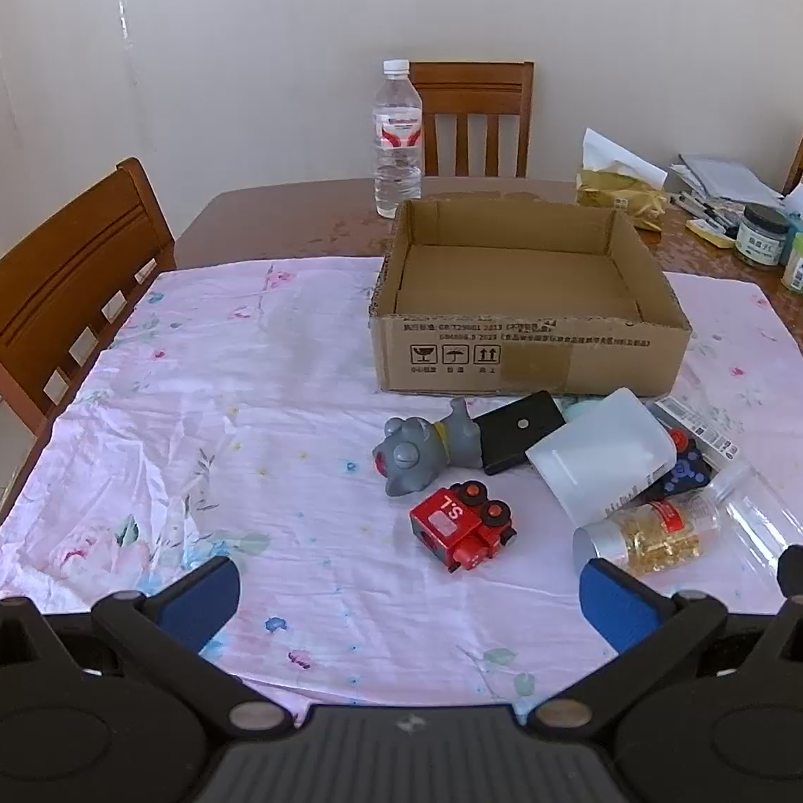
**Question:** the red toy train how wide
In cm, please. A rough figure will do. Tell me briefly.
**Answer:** It measures about 5 centimetres.

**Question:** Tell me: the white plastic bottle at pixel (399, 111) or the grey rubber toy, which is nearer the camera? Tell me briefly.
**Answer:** The grey rubber toy is nearer.

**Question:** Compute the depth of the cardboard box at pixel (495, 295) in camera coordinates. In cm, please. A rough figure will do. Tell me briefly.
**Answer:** Approximately 50 centimetres.

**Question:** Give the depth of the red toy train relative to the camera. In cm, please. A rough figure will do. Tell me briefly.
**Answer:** Somewhere near 31 centimetres.

